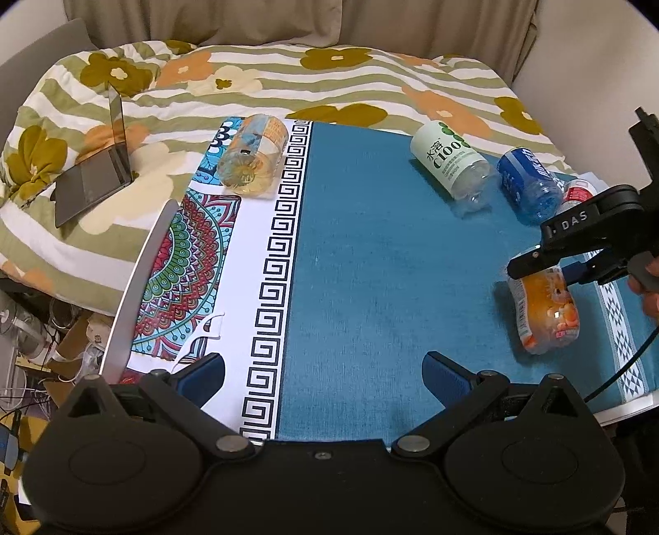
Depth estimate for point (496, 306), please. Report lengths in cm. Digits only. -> 26.7
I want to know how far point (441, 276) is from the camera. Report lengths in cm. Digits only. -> 27.9
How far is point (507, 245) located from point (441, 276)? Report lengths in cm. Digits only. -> 10.9
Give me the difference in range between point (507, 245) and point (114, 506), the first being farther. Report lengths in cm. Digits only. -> 27.2
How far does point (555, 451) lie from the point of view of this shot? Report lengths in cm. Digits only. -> 4.6
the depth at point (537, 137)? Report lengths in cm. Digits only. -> 75.3
